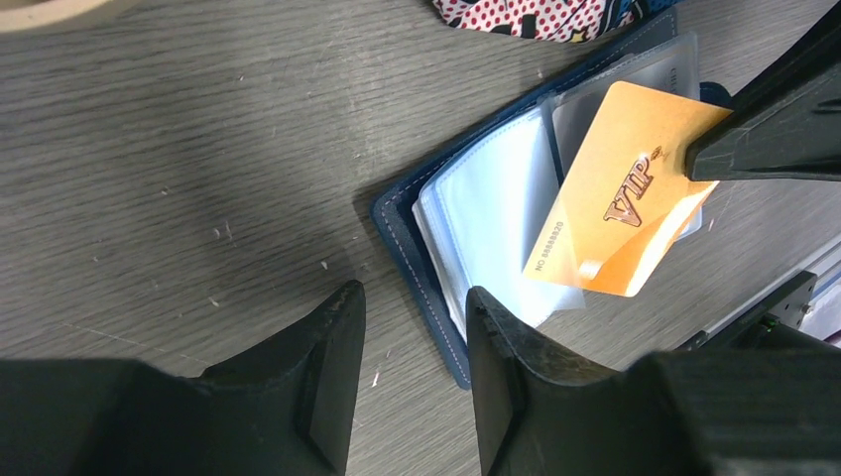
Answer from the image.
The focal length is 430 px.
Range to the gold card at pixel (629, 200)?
16.0 cm.
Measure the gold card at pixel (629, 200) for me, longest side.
8.2 cm.
